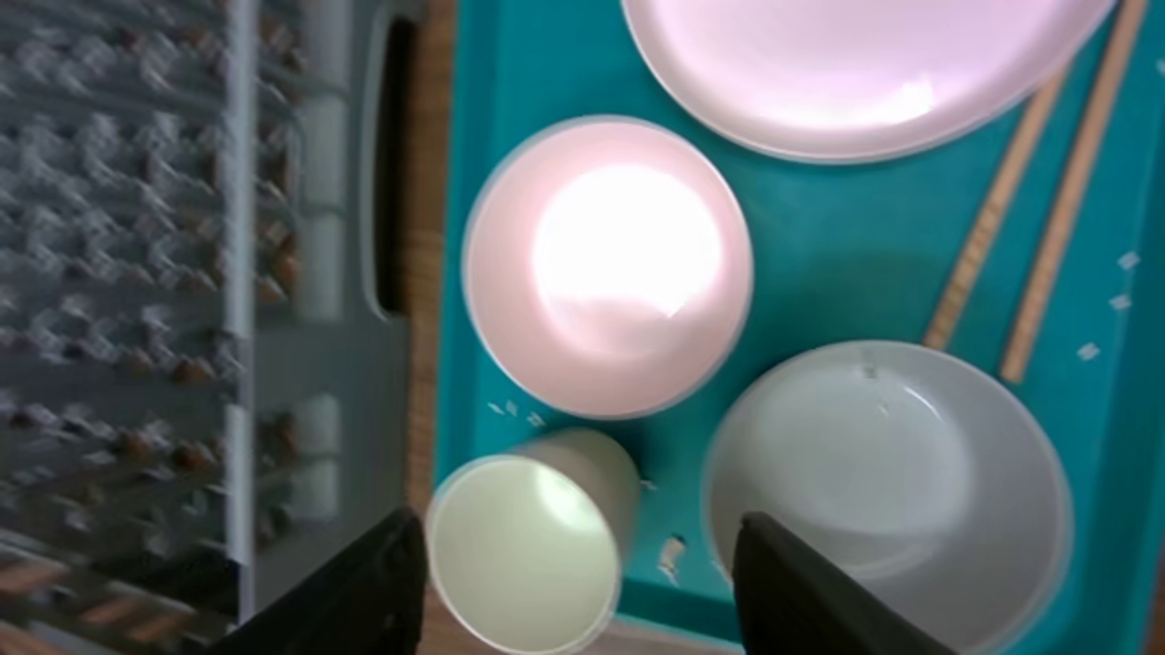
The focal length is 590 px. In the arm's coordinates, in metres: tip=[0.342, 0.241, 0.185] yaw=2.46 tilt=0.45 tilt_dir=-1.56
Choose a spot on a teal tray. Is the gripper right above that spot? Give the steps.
Teal tray: pixel (856, 226)
Going straight down, the gripper lands at: (685, 385)
Gap right in the picture ~ 0.063 m
Gap up in the picture ~ 0.063 m
Picture right, in the arm's axes = (cos(yaw), sin(yaw)) = (cos(2.46), sin(2.46)) = (-0.777, 0.630)
Picture up, in the arm's axes = (-sin(yaw), cos(yaw)) = (-0.630, -0.777)
Move = gap right * picture right + gap up * picture up = 0.063 * (-0.777, 0.630) + 0.063 * (-0.630, -0.777) = (-0.089, -0.009) m
Target = tip + move = (0.342, 0.241) + (-0.089, -0.009) = (0.253, 0.232) m
Distance to move = sqrt((-0.089)**2 + (-0.009)**2) = 0.089 m
Lined up (within 0.02 m)? 0.089 >= 0.02, so no
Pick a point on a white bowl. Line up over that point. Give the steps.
White bowl: pixel (608, 262)
Going straight down, the gripper lands at: (685, 385)
Gap right in the picture ~ -0.043 m
Gap up in the picture ~ 0.048 m
Picture right, in the arm's axes = (cos(yaw), sin(yaw)) = (cos(2.46), sin(2.46)) = (-0.777, 0.630)
Picture up, in the arm's axes = (-sin(yaw), cos(yaw)) = (-0.630, -0.777)
Move = gap right * picture right + gap up * picture up = -0.043 * (-0.777, 0.630) + 0.048 * (-0.630, -0.777) = (0.003, -0.064) m
Target = tip + move = (0.342, 0.241) + (0.003, -0.064) = (0.345, 0.177) m
Distance to move = sqrt(0.003**2 + (-0.064)**2) = 0.064 m
Lined up to begin with (within 0.02 m)? 0.064 >= 0.02, so no
